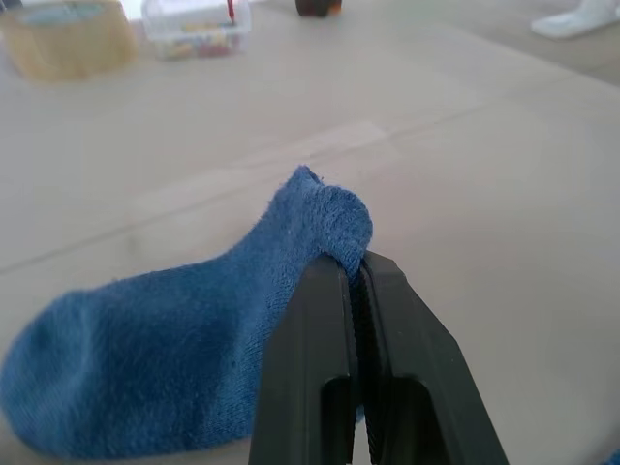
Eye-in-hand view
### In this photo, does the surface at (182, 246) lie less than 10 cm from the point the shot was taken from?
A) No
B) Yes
A) No

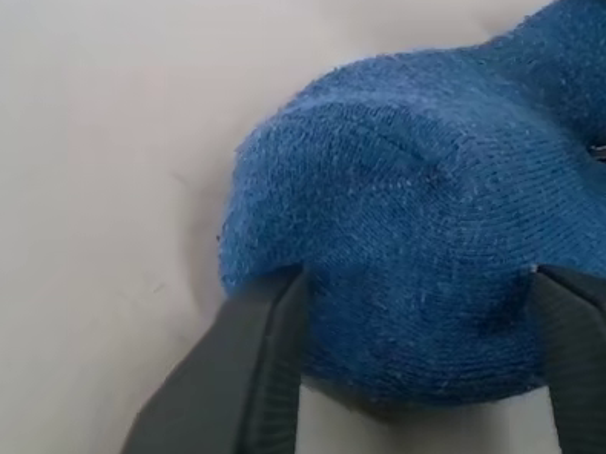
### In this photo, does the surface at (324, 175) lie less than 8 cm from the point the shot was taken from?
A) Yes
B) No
B) No

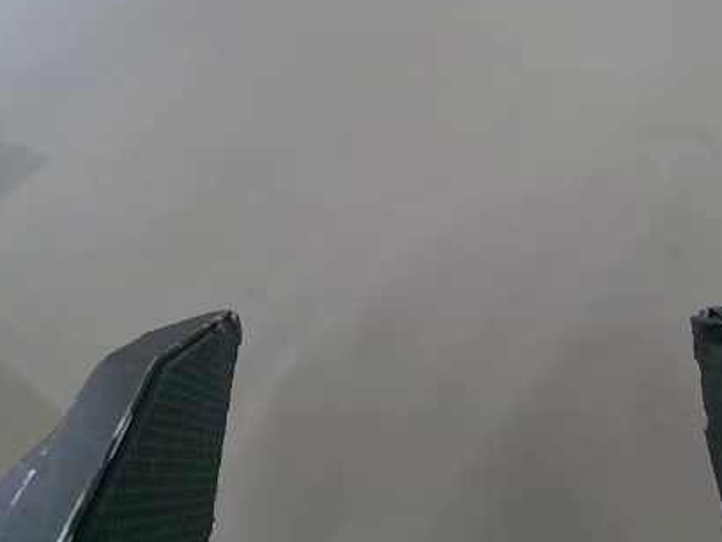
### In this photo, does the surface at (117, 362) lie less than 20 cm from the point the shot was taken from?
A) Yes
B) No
A) Yes

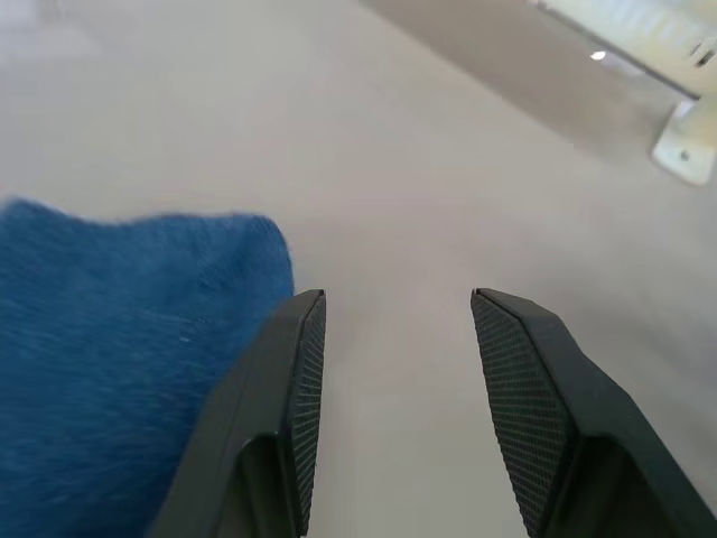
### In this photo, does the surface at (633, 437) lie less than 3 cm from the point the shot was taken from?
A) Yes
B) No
B) No

